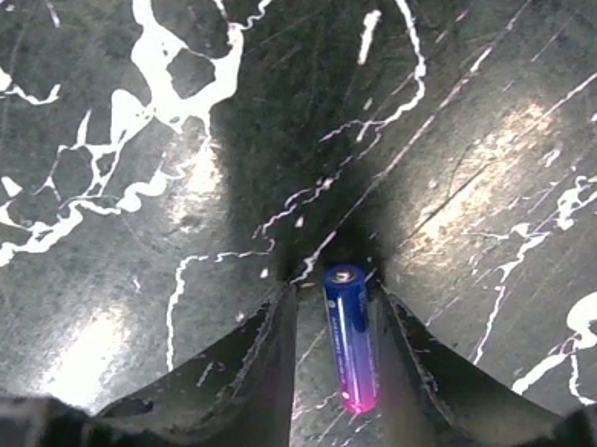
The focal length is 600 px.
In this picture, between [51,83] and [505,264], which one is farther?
[505,264]

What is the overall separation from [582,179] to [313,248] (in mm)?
67

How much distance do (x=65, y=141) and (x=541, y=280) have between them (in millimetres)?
121

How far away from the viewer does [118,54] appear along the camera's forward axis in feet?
0.414

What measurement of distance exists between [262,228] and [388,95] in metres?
0.043

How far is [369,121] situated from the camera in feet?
0.434

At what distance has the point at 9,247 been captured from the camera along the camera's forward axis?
0.149 metres

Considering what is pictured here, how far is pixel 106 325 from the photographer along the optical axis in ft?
0.526

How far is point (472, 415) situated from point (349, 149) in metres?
0.075

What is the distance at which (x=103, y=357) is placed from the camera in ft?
0.543

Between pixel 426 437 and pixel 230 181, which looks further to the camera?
pixel 230 181

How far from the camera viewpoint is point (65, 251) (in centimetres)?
14.9

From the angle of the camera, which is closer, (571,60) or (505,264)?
(571,60)

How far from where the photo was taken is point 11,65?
12.7 cm

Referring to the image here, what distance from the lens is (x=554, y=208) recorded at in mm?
142

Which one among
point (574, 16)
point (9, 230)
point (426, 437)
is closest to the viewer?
point (426, 437)

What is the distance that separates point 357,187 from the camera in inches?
5.52

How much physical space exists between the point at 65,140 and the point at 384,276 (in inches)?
3.22

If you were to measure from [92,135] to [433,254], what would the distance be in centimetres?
8.5

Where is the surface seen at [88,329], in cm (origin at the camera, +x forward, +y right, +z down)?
(16.1, -5.5, 2.8)

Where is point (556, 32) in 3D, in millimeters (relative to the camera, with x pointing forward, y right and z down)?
(122, 54, -40)

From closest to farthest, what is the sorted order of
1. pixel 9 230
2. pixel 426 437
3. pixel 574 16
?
pixel 426 437, pixel 574 16, pixel 9 230

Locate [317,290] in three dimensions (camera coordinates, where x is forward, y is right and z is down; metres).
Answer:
(0.154, 0.005, 0.017)
